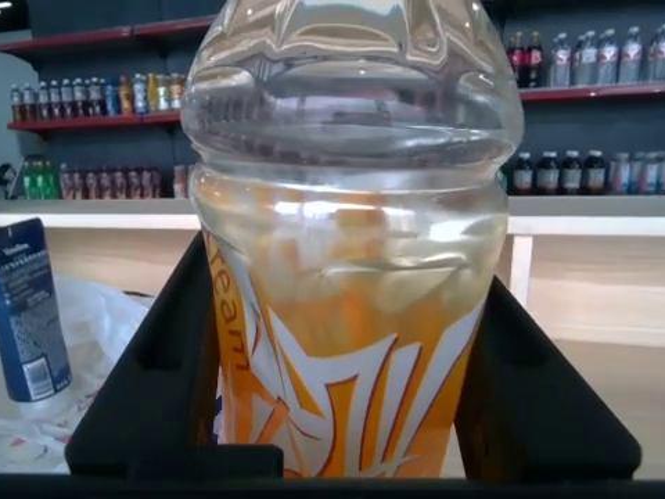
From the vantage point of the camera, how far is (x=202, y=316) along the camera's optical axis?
0.09 m

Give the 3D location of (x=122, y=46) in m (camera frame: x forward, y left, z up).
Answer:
(1.933, 0.932, 0.904)

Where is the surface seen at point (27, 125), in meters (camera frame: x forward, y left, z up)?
(1.895, 1.356, 0.552)

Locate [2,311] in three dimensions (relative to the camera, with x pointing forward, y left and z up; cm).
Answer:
(37.7, 29.3, -5.5)

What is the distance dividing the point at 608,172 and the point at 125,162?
2.08 m

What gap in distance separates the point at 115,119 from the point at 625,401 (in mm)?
2036

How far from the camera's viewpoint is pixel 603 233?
1.495 ft

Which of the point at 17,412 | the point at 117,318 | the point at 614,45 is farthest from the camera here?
the point at 614,45

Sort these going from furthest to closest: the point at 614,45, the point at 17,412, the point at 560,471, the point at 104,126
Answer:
the point at 104,126, the point at 614,45, the point at 17,412, the point at 560,471

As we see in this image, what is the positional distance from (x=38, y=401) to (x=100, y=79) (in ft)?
6.28

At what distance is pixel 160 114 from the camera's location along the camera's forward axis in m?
1.92

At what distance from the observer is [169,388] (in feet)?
0.24

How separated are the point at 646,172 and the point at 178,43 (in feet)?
6.43

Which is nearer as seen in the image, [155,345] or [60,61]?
[155,345]

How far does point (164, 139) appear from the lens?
2.06 meters

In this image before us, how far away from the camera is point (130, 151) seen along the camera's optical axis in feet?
6.83

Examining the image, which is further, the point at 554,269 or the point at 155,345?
the point at 554,269

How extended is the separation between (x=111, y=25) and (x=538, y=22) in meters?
1.75

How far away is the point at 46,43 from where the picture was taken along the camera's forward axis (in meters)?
1.86

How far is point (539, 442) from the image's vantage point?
0.07m

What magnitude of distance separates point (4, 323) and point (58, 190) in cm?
199.8

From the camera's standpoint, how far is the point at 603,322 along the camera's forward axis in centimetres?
53.9

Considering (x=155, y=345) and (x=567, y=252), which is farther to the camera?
(x=567, y=252)
